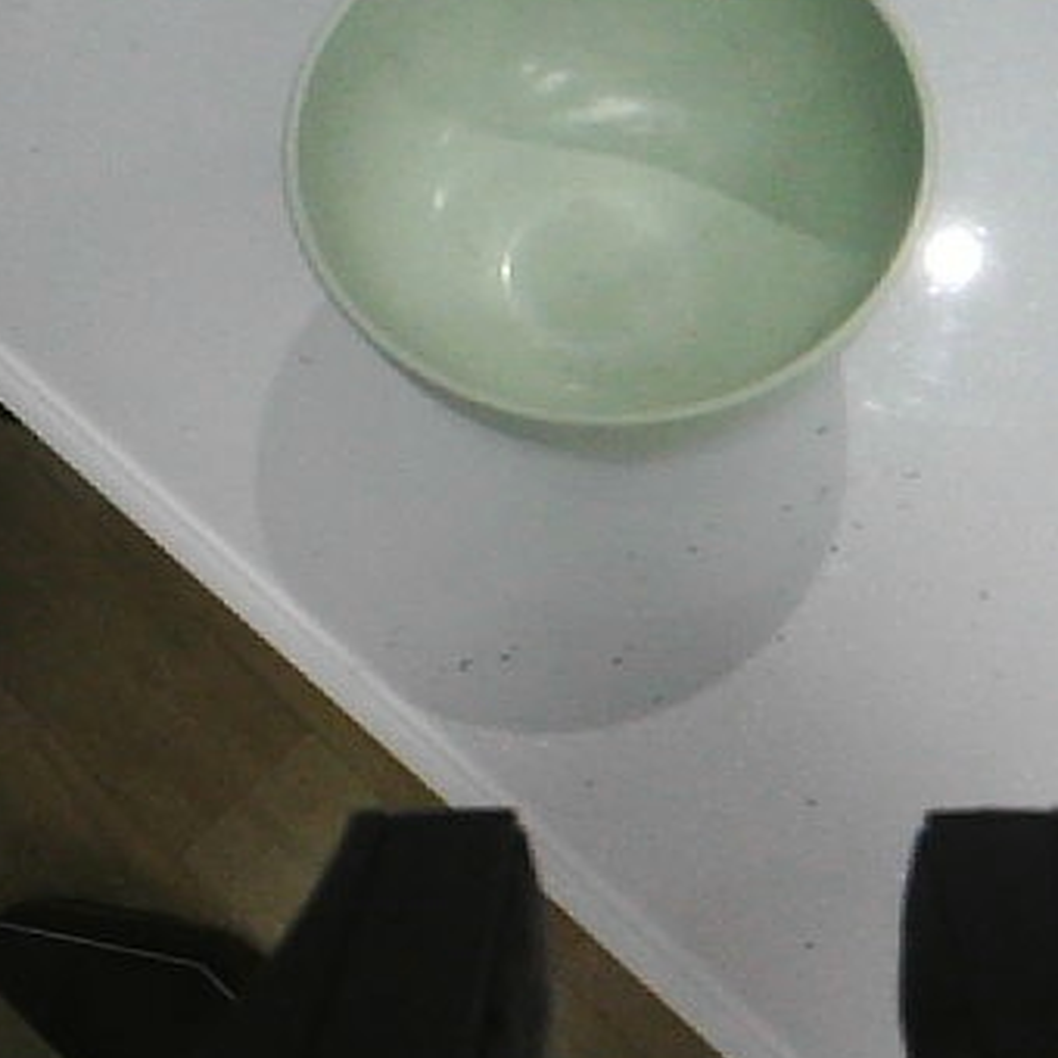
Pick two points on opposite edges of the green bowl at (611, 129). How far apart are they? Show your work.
Real size ≈ 12.9 cm
Edges: (290, 154), (922, 154)
Apparent size = 922 − 290 = 632 px
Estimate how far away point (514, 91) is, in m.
0.360
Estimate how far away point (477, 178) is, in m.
0.359
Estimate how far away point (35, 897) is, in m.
1.071
